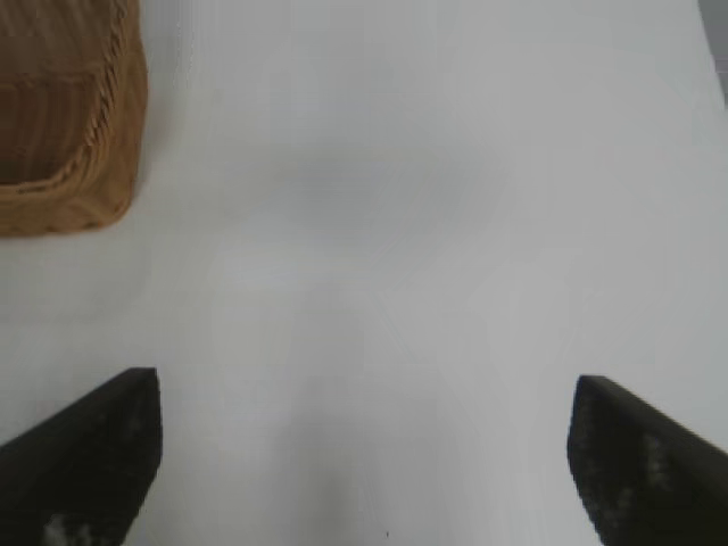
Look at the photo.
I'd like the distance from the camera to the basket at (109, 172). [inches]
14 inches

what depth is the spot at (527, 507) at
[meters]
0.30 meters

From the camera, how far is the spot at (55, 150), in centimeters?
41 centimeters

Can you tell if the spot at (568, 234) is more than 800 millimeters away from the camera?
No

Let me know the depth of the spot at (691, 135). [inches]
17 inches

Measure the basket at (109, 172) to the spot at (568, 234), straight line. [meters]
0.29 meters

